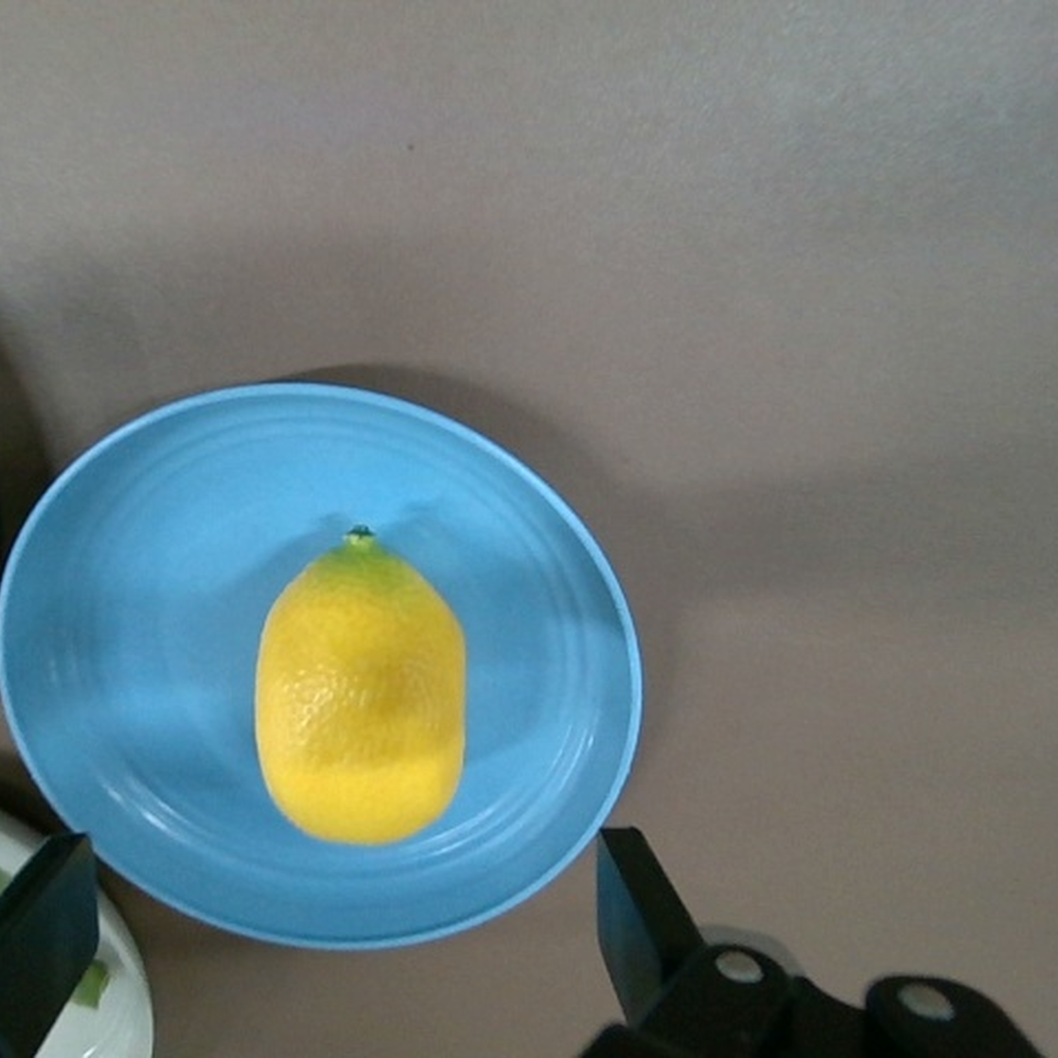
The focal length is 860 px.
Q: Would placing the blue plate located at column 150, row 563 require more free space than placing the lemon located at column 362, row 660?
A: Yes.
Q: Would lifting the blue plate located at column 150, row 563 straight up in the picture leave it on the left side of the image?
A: Yes.
